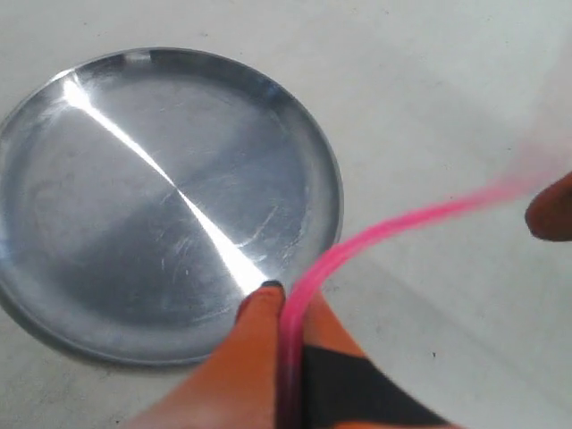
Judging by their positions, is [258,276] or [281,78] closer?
[258,276]

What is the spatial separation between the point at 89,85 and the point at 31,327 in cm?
18.2

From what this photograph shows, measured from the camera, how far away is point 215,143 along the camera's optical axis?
0.350m

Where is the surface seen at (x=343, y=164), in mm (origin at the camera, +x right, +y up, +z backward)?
(50, 26, -371)

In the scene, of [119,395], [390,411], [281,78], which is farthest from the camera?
[281,78]

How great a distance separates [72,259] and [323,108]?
23.5 cm

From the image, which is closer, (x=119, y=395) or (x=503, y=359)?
(x=119, y=395)

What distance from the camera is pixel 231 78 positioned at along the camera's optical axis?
375mm

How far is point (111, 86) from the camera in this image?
35.0 centimetres

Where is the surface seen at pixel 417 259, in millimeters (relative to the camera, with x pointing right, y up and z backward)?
(104, -51, -344)

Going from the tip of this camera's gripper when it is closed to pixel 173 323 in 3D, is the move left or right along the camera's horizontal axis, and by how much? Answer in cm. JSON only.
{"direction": "left", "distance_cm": 7.3}

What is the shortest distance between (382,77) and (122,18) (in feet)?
0.800

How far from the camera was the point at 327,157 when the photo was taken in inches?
14.06

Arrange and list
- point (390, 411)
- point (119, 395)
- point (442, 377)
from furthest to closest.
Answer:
point (442, 377) → point (119, 395) → point (390, 411)

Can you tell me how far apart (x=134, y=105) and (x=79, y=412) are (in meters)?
0.217

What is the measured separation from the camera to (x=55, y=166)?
31.6 centimetres

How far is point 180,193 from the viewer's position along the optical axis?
326mm

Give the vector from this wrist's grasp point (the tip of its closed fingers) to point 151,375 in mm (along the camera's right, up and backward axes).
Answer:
(-83, -80, -153)

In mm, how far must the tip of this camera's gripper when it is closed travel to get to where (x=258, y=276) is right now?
194

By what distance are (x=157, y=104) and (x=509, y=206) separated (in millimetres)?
310

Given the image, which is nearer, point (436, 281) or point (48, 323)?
point (48, 323)

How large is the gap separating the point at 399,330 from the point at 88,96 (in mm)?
291

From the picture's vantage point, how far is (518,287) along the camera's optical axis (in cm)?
35.0

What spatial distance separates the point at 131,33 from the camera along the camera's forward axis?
390 mm

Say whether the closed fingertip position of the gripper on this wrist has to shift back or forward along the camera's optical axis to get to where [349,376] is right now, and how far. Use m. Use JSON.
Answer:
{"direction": "back", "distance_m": 0.046}

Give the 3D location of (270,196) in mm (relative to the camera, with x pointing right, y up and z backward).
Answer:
(-11, -1, -340)

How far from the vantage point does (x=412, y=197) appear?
36.9cm
